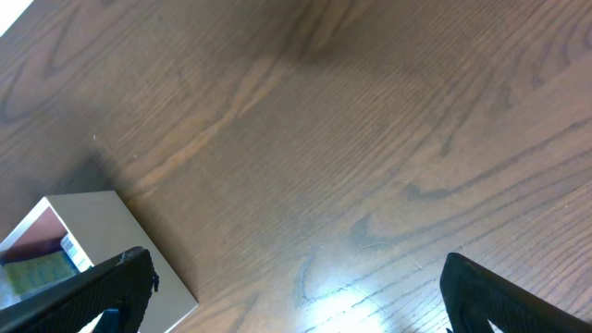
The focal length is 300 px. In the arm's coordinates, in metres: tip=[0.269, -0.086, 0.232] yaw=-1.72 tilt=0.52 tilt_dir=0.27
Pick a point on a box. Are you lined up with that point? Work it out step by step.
Box: pixel (89, 216)
Going straight down, the gripper lands at: (343, 206)
Gap right in the image ≈ -0.278 m
Gap up in the image ≈ -0.015 m
Image right, in the arm's axes = (cos(yaw), sin(yaw)) = (cos(-1.72), sin(-1.72)) = (-0.149, -0.989)
Image up, in the arm's axes = (-sin(yaw), cos(yaw)) = (0.989, -0.149)
Move = gap right × image right + gap up × image up = -0.278 × (-0.149, -0.989) + (-0.015) × (0.989, -0.149) = (0.027, 0.277) m
Target = tip + move = (0.269, -0.086) + (0.027, 0.277) = (0.296, 0.191) m
Distance to move = √(0.027² + 0.277²) = 0.278 m
Lined up (within 0.02 m)? 0.278 ≥ 0.02, so no
